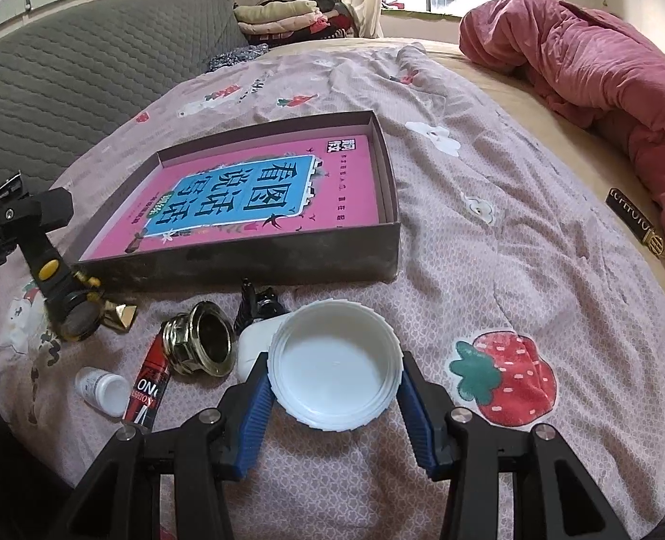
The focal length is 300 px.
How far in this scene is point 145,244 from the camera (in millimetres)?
234

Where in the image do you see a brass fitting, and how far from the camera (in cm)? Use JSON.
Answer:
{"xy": [201, 346], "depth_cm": 14.3}

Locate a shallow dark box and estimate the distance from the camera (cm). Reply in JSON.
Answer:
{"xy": [254, 260], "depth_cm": 17.3}

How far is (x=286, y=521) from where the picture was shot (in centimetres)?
9.5

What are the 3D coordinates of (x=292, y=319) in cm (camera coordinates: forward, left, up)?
(10.5, 1.4, -1.8)

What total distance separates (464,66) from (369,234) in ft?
2.988

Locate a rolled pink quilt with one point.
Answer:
(627, 92)

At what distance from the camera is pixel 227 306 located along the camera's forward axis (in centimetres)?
18.1

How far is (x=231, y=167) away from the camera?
0.311m

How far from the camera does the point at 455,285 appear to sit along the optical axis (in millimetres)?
157

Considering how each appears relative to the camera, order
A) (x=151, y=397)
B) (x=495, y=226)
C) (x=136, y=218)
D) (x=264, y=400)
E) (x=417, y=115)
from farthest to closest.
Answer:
1. (x=417, y=115)
2. (x=136, y=218)
3. (x=495, y=226)
4. (x=151, y=397)
5. (x=264, y=400)

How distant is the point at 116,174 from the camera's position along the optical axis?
38.4cm

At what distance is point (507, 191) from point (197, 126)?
0.506 metres

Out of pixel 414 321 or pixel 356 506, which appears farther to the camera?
pixel 414 321

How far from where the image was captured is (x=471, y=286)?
158mm

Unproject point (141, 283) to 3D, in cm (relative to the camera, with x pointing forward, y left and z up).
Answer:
(19.5, 15.0, -0.9)

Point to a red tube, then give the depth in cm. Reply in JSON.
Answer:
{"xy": [148, 384], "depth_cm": 14.3}

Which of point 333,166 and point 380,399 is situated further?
point 333,166

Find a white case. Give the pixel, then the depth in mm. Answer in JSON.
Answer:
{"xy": [258, 336], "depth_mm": 155}

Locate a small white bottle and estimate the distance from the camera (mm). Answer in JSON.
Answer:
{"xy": [103, 389], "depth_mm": 124}

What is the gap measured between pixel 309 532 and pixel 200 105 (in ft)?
2.463

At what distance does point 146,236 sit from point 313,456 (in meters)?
0.245

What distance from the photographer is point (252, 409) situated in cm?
8.2
